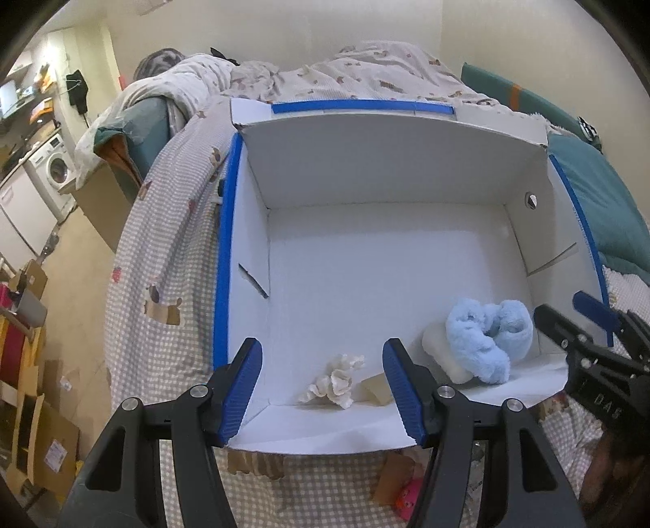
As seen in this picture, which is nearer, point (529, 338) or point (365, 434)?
point (365, 434)

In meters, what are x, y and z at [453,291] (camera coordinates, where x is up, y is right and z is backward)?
(-0.016, 0.142, -0.243)

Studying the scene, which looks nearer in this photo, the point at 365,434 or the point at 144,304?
the point at 365,434

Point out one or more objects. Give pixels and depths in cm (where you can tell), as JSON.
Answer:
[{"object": "checked bedspread", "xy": [162, 259], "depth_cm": 27.9}, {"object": "rumpled duvet", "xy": [325, 81], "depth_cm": 77.3}, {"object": "white block", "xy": [440, 353], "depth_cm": 19.5}, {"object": "pink toy", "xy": [408, 497]}, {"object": "washing machine", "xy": [50, 171]}, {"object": "white cardboard box", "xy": [386, 259], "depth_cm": 25.8}]

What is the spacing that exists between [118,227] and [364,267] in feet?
2.66

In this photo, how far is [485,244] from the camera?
0.26 meters

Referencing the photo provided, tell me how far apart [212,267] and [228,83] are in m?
0.98

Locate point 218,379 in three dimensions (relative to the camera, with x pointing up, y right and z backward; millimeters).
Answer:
(-38, -38, -81)

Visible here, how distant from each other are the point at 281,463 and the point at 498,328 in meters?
0.22

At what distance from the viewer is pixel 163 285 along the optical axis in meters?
0.27

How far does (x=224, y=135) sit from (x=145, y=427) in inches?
21.12

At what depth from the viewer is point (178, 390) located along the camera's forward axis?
205 mm

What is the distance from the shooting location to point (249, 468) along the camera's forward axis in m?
0.16

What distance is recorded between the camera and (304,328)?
23.8 centimetres

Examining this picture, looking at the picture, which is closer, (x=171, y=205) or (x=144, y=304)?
(x=144, y=304)

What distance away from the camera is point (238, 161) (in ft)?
0.56

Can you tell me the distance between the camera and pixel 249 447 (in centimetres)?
10.2

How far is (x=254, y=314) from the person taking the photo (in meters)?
0.19
